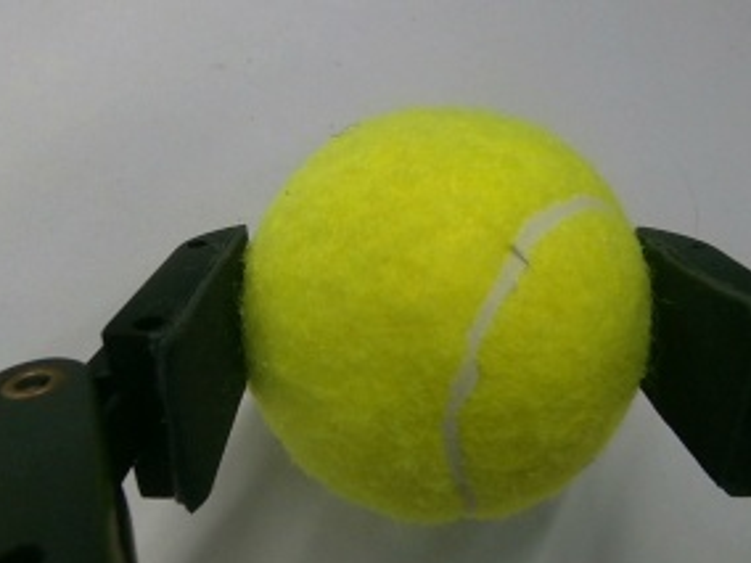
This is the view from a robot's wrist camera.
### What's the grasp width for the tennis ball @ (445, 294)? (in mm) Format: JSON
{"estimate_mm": 55}

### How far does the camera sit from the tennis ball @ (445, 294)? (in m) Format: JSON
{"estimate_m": 0.062}

